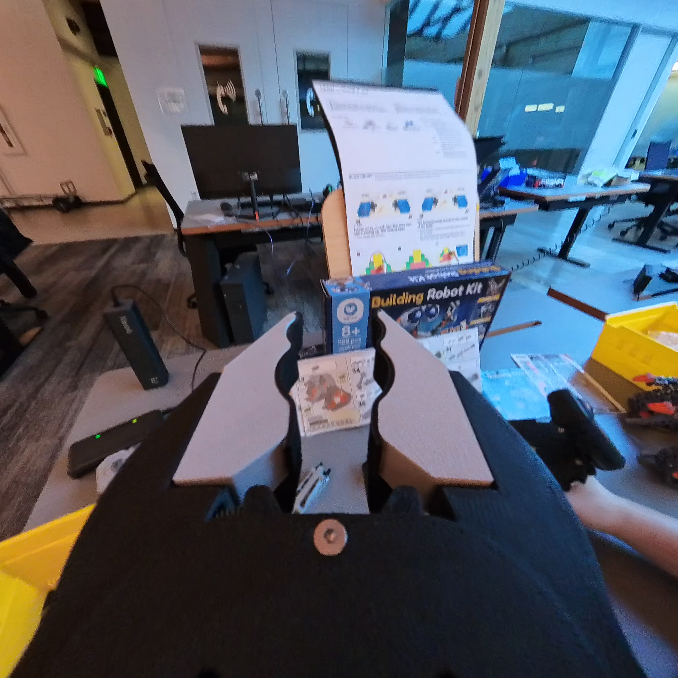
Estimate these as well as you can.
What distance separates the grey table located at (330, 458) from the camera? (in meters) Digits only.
0.446
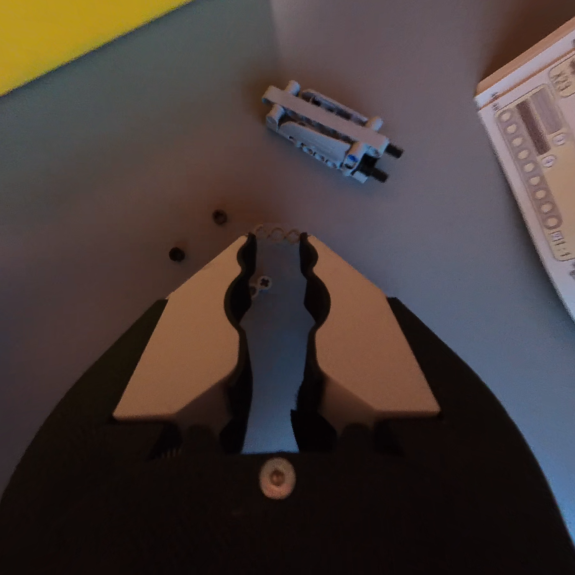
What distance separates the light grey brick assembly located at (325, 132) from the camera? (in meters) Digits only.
0.156
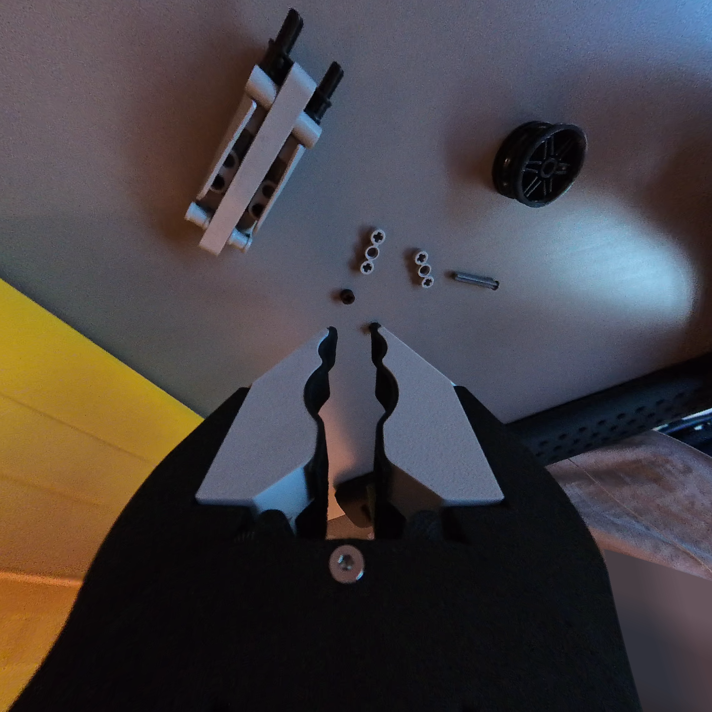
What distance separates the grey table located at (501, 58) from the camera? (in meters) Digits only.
0.115
